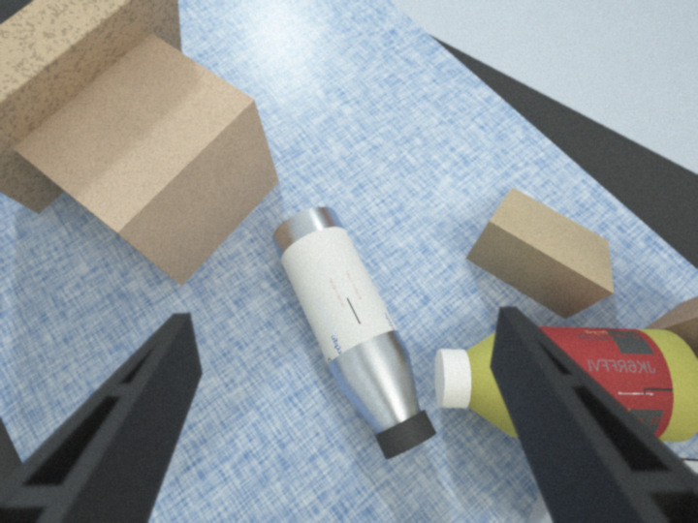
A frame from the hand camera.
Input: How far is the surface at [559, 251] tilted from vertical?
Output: approx. 49 deg
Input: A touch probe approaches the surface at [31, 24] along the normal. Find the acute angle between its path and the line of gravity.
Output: approx. 24 deg
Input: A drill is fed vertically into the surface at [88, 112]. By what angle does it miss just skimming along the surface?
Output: approx. 90 deg
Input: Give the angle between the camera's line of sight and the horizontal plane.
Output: approx. 69 deg
